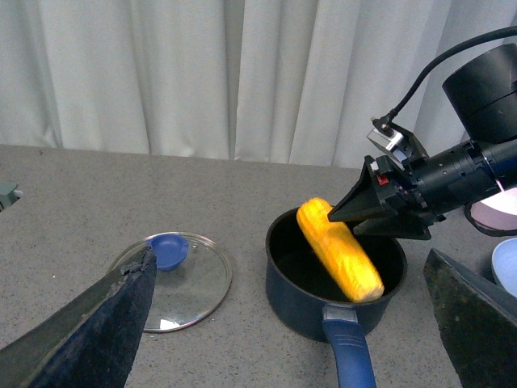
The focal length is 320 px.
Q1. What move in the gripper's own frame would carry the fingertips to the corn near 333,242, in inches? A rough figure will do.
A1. right 3 inches; down 6 inches; forward 8 inches

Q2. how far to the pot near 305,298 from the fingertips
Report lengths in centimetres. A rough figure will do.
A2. ~25 centimetres

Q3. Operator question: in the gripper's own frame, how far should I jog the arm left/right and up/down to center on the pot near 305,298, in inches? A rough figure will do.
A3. right 2 inches; down 7 inches

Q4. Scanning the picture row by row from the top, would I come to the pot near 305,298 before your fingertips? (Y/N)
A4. N

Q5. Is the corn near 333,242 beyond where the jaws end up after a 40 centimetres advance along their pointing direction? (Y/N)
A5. N

